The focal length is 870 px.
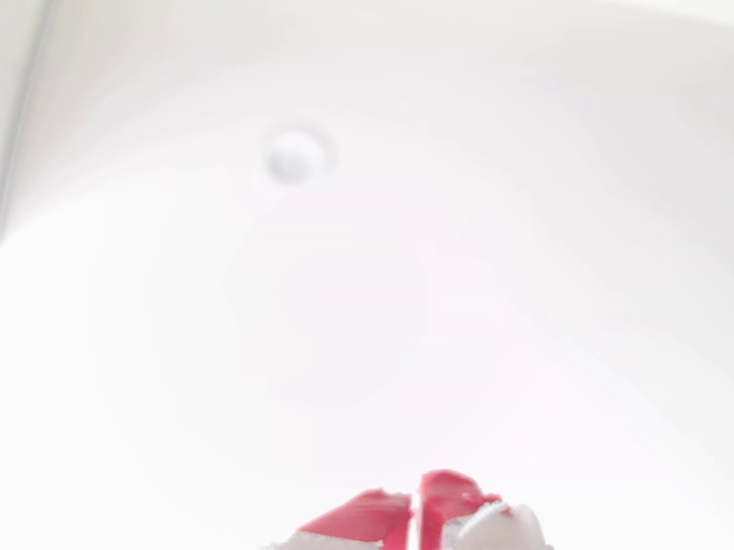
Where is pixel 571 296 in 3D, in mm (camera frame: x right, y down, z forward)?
(116, 11, 477)

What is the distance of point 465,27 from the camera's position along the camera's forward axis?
0.51m

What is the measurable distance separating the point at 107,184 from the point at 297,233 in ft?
0.39

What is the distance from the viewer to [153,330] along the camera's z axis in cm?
47.3

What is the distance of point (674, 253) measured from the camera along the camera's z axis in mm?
483

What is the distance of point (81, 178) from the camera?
0.49 m

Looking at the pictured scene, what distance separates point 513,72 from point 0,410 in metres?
0.37

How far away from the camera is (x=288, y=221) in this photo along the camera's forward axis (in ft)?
1.58

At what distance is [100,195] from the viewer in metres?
0.49

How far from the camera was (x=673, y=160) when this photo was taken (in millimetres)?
494

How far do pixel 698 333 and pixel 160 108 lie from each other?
0.35 metres

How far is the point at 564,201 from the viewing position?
0.49 m

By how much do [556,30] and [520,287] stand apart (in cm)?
16.8

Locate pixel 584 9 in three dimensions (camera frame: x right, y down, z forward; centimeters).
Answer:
(14.0, -17.3, 51.4)

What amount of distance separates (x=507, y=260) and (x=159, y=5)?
26.8 cm

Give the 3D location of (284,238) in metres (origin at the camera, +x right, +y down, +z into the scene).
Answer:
(-0.046, -0.021, 0.481)

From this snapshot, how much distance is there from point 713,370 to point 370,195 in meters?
0.23

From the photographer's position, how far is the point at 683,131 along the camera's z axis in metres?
0.50
